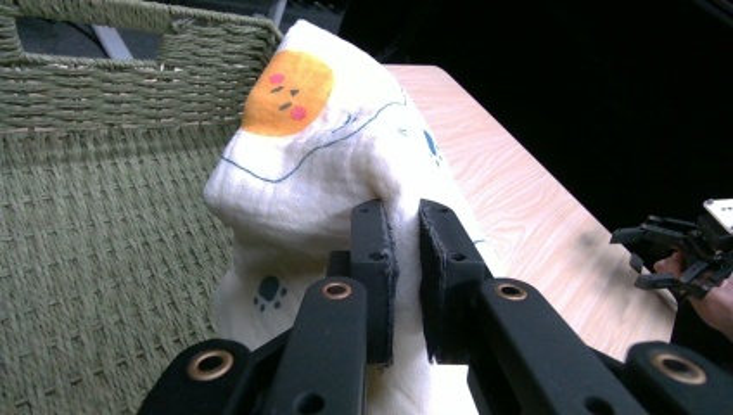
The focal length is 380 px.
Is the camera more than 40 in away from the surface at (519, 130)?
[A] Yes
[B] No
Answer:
A
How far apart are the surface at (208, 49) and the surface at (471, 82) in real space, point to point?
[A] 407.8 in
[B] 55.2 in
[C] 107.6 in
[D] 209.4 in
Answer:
B
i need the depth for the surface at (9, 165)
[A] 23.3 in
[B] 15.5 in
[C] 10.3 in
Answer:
C
